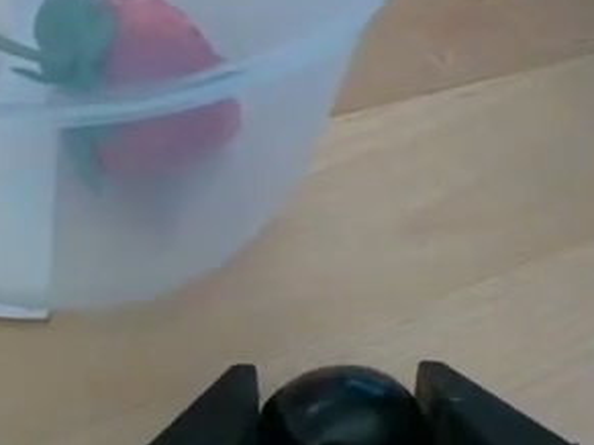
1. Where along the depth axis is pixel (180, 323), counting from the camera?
About 10.8 centimeters from the camera.
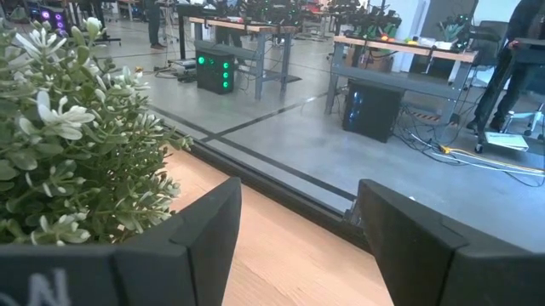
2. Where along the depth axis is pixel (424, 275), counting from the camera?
About 6.6 centimeters from the camera.
